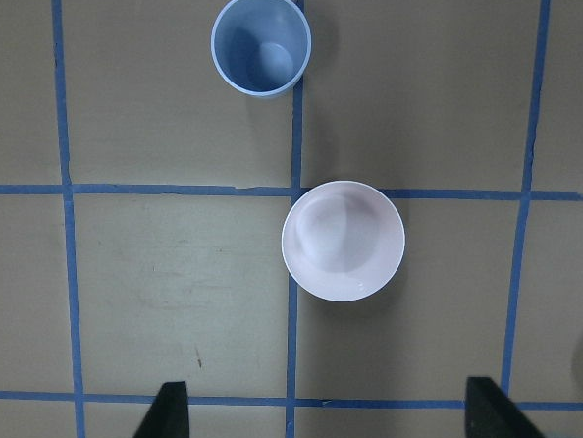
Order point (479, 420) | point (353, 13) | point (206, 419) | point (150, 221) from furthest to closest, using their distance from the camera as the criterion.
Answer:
point (206, 419) > point (150, 221) > point (353, 13) > point (479, 420)

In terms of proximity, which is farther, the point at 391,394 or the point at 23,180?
the point at 391,394

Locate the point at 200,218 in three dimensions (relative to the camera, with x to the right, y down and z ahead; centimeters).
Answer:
(-9.6, 0.0, 48.2)

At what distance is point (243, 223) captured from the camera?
1.583ft

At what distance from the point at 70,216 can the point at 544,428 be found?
1.897ft

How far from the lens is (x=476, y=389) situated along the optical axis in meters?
0.137

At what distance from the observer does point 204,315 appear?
0.498 meters

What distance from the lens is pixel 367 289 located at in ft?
1.489

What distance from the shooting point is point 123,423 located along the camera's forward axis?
1.691ft

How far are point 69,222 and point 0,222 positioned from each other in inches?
2.91

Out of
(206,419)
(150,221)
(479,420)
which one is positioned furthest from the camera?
(206,419)

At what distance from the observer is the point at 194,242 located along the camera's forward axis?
0.486 metres

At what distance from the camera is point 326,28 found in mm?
456

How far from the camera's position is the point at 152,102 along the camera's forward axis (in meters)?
0.465

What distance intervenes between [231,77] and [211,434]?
392mm

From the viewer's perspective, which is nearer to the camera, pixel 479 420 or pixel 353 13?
pixel 479 420

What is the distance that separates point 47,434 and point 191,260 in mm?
270

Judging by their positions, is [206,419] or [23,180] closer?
[23,180]

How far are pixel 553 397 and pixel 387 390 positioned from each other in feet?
0.616

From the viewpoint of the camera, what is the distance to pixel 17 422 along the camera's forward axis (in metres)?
0.516

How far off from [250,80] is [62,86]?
19.2 cm

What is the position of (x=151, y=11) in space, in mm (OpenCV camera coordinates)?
(-138, -206, 452)

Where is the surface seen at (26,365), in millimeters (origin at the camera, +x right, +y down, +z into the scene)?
(-298, 165, 506)
